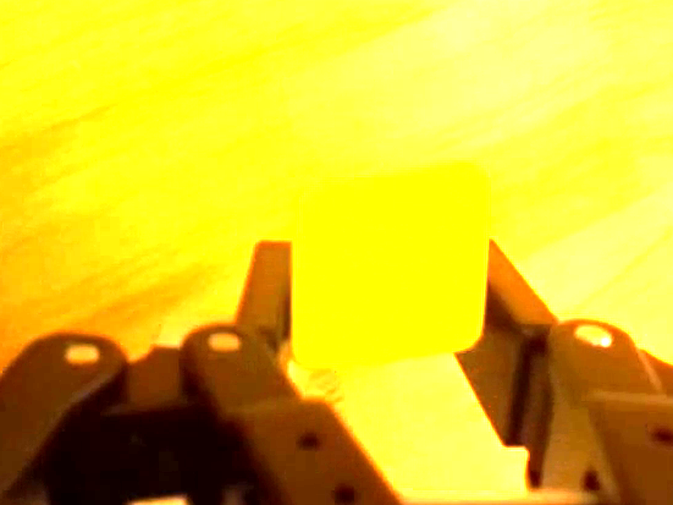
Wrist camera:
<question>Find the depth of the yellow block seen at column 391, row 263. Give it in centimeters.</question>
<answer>14.4</answer>
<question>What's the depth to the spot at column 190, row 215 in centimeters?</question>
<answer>24.2</answer>
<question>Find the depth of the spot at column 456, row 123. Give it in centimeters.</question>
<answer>26.4</answer>
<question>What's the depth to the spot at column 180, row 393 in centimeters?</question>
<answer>12.1</answer>
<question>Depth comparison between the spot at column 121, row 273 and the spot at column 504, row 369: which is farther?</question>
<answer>spot at column 121, row 273</answer>
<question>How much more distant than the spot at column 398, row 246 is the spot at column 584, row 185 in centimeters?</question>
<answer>13.6</answer>
